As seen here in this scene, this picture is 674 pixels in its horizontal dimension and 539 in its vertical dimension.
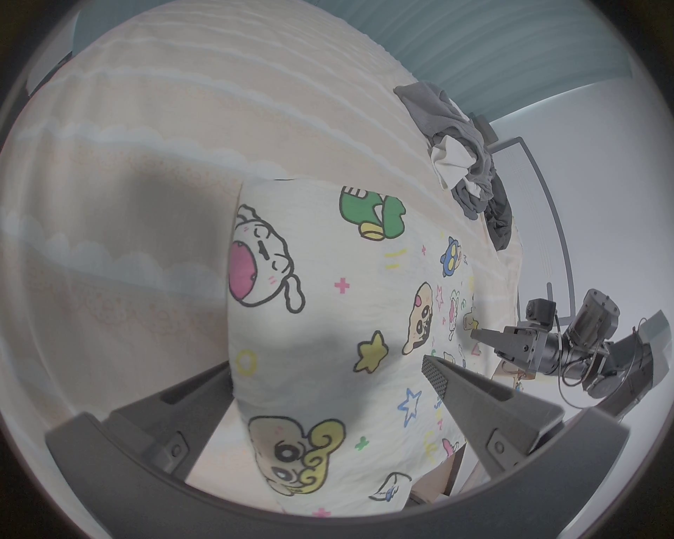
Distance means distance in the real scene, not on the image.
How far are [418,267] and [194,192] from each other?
0.146m

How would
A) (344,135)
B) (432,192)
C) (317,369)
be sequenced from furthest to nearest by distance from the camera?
(432,192), (344,135), (317,369)

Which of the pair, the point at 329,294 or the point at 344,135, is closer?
the point at 329,294

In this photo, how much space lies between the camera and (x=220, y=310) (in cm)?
7.8

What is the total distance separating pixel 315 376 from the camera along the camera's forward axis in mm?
67

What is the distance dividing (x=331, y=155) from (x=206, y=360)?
0.556 feet

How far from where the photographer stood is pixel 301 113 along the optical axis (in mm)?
133

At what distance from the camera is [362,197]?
0.337 feet

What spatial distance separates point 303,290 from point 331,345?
27 millimetres

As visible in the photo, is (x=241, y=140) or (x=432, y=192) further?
(x=432, y=192)

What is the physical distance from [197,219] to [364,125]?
214mm

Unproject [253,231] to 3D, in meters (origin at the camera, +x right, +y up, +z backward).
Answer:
(-0.038, 0.017, -0.077)

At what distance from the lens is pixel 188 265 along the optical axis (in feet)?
0.240

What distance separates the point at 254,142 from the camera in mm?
104

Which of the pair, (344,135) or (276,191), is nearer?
(276,191)

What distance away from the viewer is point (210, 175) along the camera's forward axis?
8.5cm

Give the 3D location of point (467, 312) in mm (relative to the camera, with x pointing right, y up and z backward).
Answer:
(183, -60, -218)

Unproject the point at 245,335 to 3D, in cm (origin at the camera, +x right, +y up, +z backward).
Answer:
(-3.6, -2.6, -6.5)

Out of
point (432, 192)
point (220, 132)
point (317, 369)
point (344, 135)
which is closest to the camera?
point (317, 369)

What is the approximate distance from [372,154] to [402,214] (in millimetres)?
111

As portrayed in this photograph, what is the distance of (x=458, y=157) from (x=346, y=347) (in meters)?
0.418

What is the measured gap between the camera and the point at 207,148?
85mm

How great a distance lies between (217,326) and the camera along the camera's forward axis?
0.249 ft
